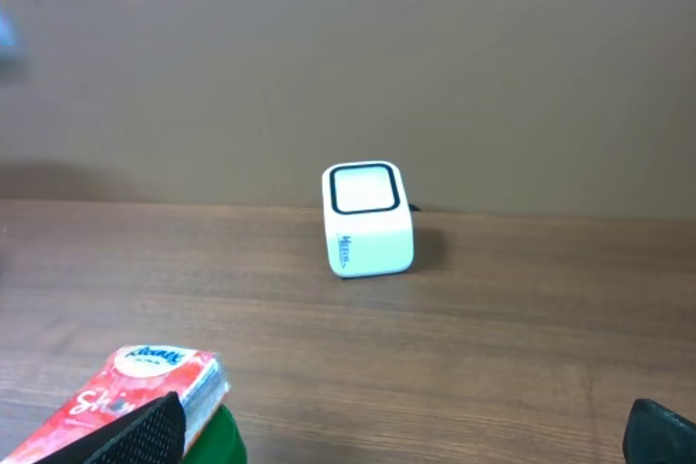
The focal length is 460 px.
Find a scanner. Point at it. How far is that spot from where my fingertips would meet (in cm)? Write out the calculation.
Where the fingertips would meet: pixel (403, 422), depth: about 9.5 cm
Scanner: pixel (368, 217), depth: about 47.3 cm
Forward = object depth - fingertip depth = 47.3 - 9.5 = 37.8 cm
Right of the fingertips: about -3.7 cm
Down from the fingertips: about -7.2 cm
Total distance = sqrt(forward^2 + right^2 + down^2) = sqrt(37.8^2 + (-3.7)^2 + (-7.2)^2) = 38.7 cm
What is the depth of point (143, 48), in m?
0.589
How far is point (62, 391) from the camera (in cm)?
35.0
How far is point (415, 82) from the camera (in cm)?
55.2
